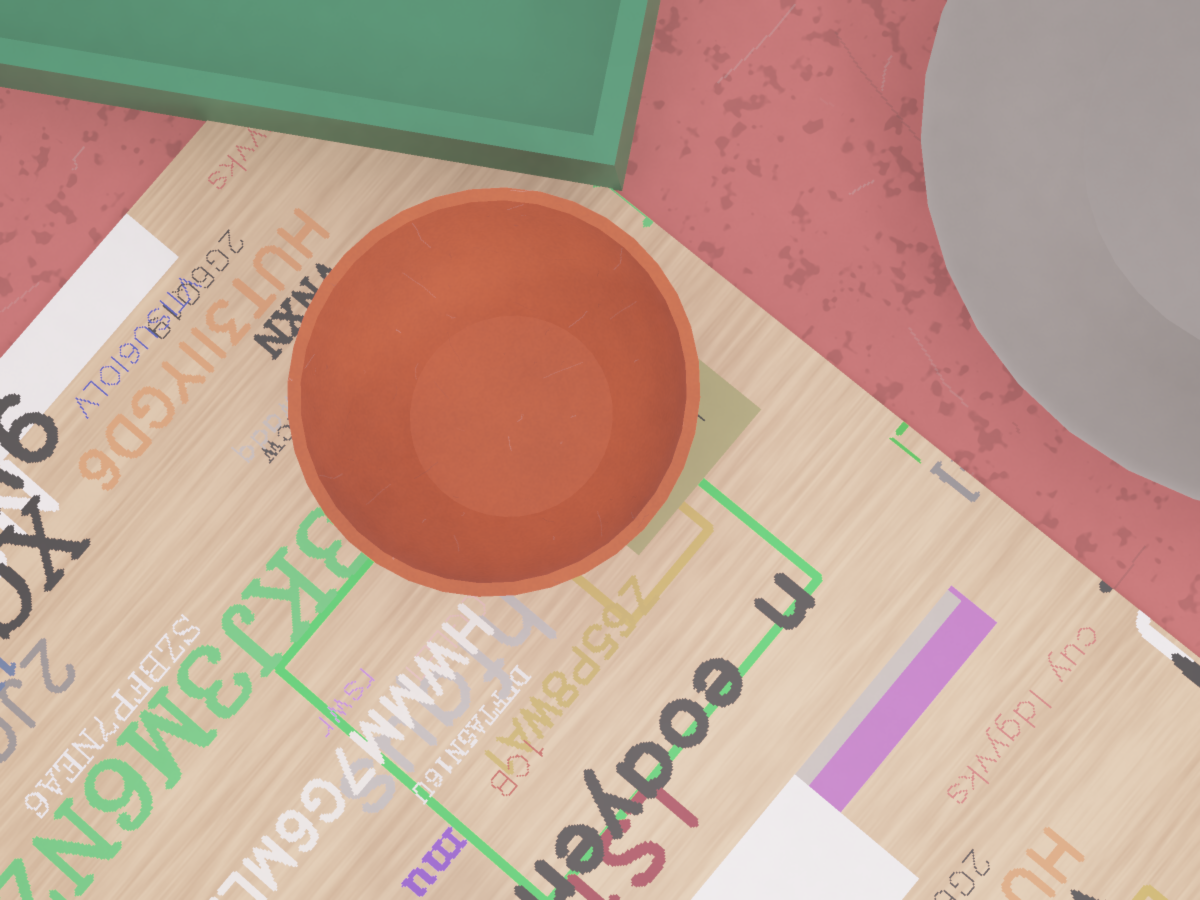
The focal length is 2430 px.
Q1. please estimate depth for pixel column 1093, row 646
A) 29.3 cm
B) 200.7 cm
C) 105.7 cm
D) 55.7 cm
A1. D

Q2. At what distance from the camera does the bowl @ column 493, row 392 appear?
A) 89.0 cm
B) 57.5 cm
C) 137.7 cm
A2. B

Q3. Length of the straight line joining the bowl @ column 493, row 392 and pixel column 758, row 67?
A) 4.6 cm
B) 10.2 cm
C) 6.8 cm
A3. B

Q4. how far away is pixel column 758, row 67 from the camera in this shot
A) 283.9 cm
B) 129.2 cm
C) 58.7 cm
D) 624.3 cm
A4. C

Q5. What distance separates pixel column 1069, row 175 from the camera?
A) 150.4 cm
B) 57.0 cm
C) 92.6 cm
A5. B

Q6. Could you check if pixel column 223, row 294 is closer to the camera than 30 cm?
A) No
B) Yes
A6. A

